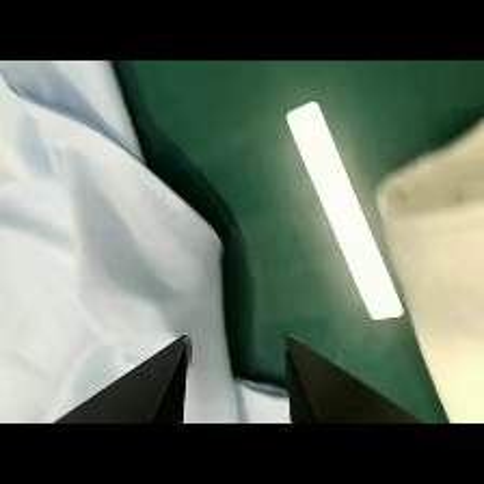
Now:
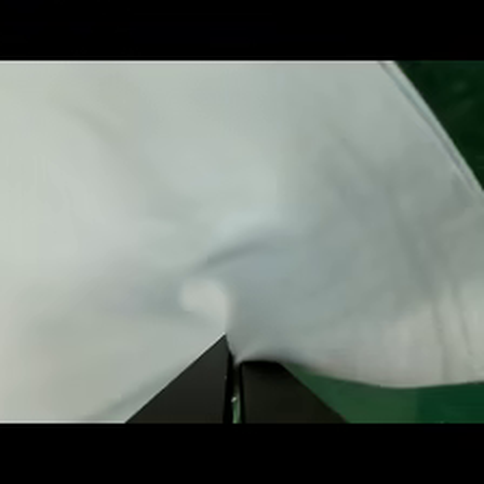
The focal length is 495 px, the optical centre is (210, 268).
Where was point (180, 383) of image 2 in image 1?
on the gripper
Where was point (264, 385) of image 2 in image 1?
on the gripper
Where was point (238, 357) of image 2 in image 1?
on the gripper
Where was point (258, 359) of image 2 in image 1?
on the gripper
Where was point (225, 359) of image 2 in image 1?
on the gripper
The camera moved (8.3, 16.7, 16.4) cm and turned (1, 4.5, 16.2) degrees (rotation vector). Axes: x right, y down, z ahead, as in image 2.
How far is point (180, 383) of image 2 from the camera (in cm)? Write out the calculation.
In image 1: it moves with the camera, so can't triangulate
Estimated depth ~ 12.5 cm
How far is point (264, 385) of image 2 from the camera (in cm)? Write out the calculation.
In image 1: it moves with the camera, so can't triangulate
Estimated depth ~ 12.3 cm
